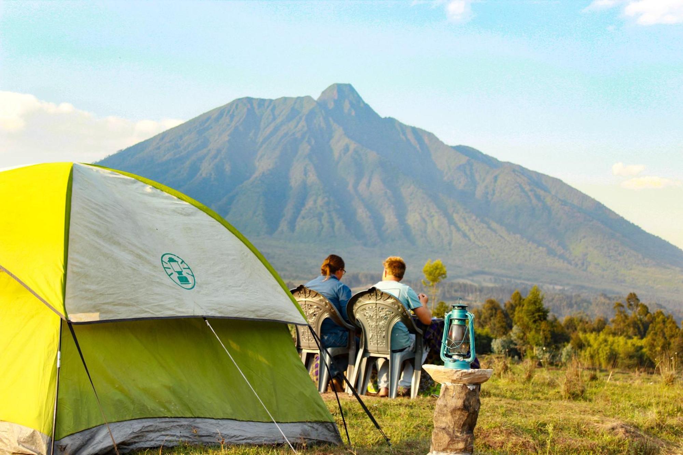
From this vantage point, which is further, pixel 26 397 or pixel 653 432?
pixel 653 432

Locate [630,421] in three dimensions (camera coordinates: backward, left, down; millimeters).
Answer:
(-5910, -2423, 1623)

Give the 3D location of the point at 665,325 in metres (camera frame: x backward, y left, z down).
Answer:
(-15.73, -7.23, 2.18)

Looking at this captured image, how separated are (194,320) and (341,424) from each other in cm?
144

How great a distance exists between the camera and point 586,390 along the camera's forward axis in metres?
7.58

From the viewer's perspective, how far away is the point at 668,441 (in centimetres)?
543

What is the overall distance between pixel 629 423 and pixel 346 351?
2.64 m

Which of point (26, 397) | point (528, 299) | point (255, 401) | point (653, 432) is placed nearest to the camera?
point (26, 397)

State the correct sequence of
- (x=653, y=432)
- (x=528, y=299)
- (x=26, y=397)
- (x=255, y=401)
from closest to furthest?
1. (x=26, y=397)
2. (x=255, y=401)
3. (x=653, y=432)
4. (x=528, y=299)

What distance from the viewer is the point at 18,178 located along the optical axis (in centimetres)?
475

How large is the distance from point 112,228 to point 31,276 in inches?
23.8

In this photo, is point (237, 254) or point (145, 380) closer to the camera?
point (145, 380)

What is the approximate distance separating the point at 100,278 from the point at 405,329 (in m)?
3.15

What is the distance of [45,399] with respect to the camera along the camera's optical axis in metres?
4.00

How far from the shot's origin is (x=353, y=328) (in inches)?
266

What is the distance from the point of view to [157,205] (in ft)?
16.7

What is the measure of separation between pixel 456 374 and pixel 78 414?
2.18 meters

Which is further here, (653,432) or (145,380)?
(653,432)

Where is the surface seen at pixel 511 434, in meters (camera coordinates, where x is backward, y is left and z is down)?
(-5.10, -1.23, 1.49)

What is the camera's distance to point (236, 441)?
4531 mm

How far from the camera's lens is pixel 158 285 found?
450 cm

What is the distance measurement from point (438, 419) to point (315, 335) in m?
1.18

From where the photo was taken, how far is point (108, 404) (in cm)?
420
